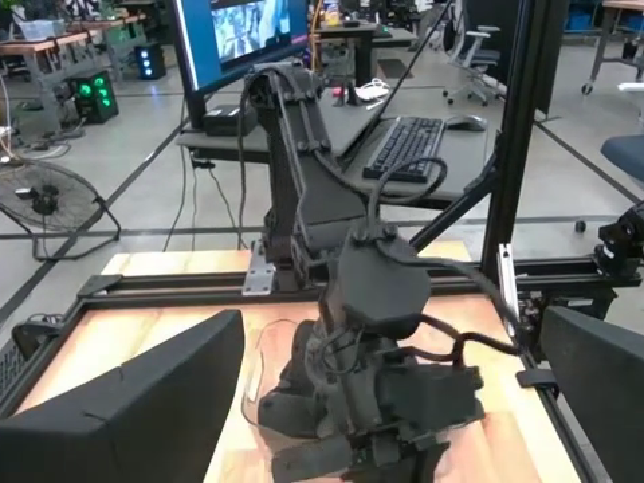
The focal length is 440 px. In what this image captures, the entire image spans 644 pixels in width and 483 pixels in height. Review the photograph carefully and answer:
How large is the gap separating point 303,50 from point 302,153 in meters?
1.211

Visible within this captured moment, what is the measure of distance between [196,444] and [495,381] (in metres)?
0.620

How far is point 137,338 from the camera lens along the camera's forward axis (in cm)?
73.3

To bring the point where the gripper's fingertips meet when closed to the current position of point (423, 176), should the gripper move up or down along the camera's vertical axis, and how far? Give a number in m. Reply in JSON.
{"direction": "up", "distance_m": 0.175}

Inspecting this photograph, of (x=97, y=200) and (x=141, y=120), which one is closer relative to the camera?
(x=97, y=200)

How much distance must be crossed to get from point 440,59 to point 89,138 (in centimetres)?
430.1

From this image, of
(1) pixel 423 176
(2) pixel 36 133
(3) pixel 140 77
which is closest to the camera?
(1) pixel 423 176

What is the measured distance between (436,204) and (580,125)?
426.7 centimetres

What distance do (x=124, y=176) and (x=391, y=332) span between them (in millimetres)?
3675

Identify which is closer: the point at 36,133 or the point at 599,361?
the point at 599,361

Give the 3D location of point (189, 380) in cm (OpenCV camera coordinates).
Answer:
(-2.4, 2.5, 8.0)

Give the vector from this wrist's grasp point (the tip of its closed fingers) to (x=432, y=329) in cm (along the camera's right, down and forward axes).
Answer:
(16.7, 12.6, 60.1)

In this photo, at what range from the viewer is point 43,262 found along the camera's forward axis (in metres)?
2.534

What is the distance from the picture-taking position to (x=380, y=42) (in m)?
3.257

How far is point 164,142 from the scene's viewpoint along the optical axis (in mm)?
4232

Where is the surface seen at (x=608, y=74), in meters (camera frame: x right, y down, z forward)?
(3.807, -2.223, 5.515)

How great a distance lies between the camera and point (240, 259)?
0.909 m

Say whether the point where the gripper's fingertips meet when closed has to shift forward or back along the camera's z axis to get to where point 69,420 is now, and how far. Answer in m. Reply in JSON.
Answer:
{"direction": "back", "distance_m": 0.050}

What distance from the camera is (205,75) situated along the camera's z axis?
1062mm

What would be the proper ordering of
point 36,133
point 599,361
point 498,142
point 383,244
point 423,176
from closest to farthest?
point 599,361 < point 383,244 < point 498,142 < point 423,176 < point 36,133

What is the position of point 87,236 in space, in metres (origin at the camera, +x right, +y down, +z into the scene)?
(-1.438, -0.029, 2.756)

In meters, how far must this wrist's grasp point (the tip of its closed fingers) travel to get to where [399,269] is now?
0.200

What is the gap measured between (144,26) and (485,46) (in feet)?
14.538

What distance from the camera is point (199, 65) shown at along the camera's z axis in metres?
1.030

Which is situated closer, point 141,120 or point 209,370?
point 209,370

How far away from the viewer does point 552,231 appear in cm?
260.7

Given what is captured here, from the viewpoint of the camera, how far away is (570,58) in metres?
5.857
